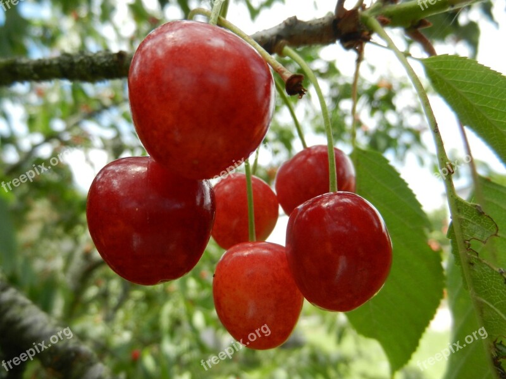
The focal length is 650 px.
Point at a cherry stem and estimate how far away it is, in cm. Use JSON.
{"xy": [323, 113], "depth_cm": 12.0}
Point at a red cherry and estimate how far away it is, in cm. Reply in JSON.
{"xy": [199, 98], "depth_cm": 9.9}
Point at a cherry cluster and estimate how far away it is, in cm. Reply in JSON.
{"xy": [185, 210], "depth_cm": 11.4}
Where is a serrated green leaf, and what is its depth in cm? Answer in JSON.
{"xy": [407, 264], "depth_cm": 15.7}
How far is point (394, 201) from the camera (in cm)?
16.0
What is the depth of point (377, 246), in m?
0.12
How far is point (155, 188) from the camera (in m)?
0.11
